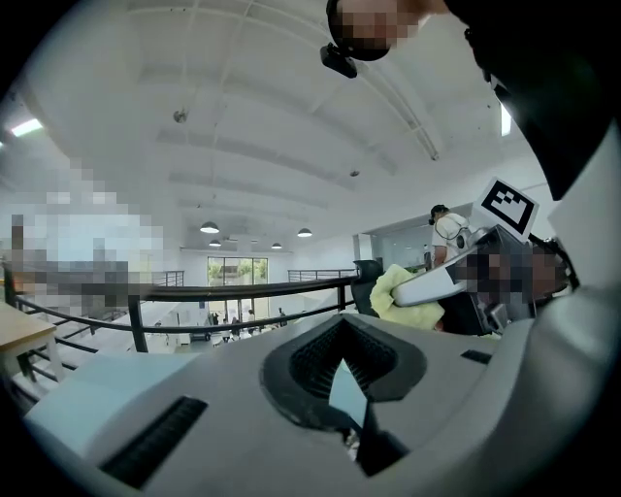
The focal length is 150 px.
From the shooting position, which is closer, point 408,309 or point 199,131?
point 408,309

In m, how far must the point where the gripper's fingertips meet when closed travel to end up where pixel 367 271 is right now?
1.087

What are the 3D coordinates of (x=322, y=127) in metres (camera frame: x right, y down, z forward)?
(0.299, -2.185, 2.300)

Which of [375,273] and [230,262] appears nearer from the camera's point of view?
[375,273]

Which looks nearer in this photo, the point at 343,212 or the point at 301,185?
the point at 301,185

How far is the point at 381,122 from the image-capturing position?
6.861 ft

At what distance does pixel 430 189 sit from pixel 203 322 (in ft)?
30.225

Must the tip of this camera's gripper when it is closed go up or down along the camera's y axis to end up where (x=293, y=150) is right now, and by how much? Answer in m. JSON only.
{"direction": "up", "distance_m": 2.174}

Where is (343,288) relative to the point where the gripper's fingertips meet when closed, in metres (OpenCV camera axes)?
(0.313, 0.333, 1.096)

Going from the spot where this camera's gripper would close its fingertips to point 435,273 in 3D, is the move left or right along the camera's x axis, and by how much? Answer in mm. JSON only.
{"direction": "right", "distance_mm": 121}

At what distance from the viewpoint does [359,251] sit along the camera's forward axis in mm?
5058

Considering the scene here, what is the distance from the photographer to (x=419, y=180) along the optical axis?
2939 mm

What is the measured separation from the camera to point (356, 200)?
4633 millimetres

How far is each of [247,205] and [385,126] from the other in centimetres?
464.2

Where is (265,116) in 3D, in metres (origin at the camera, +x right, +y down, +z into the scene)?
(-0.737, -2.275, 2.065)

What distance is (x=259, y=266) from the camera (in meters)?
6.322

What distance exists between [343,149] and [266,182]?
7.558 ft

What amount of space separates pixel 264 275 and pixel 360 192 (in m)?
5.084

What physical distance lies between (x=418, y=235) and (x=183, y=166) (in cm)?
662.5

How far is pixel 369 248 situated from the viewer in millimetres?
4950

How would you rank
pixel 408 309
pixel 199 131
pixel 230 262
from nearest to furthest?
pixel 408 309
pixel 199 131
pixel 230 262

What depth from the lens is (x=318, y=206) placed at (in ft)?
17.641

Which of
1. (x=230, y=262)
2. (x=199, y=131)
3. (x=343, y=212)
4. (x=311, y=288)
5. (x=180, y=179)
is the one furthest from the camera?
(x=230, y=262)

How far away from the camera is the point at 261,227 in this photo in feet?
21.000

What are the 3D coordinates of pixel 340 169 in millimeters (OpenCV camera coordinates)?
(904, -2027, 3649)

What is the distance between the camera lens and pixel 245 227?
241.60 inches

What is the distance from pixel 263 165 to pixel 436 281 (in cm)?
397.3
